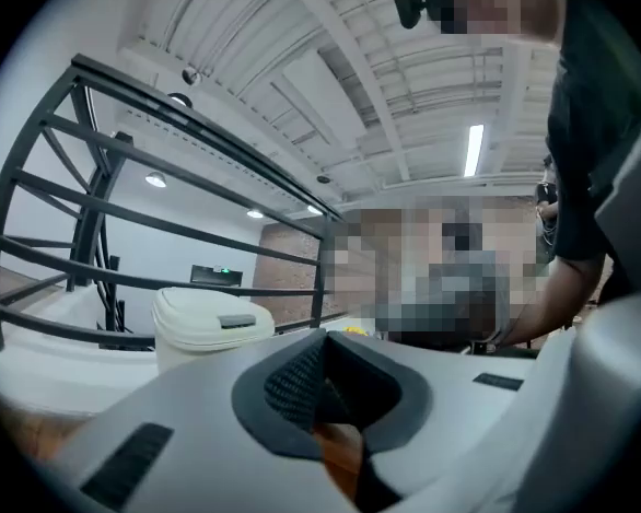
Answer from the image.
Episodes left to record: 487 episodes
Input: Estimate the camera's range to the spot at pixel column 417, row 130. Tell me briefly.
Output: The camera is 8.8 feet from the spot at pixel column 417, row 130.
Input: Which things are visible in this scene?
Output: The scene shows a dark metal railing, a white lidded container, ceiling lights, a brick wall, a person's arm and a pale surface with a dark-rimmed opening.
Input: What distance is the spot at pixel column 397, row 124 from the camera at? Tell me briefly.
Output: About 8.7 feet.
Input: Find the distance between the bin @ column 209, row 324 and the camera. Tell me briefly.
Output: It's roughly 0.7 feet from the lens.
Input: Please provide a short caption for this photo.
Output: Wide-angle indoor view beside a dark metal railing
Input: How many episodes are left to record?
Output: 487 episodes
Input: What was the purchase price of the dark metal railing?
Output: The price of the railing cannot be determined from the photo.
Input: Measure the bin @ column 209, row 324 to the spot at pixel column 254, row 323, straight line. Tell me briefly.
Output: About 0.3 feet.
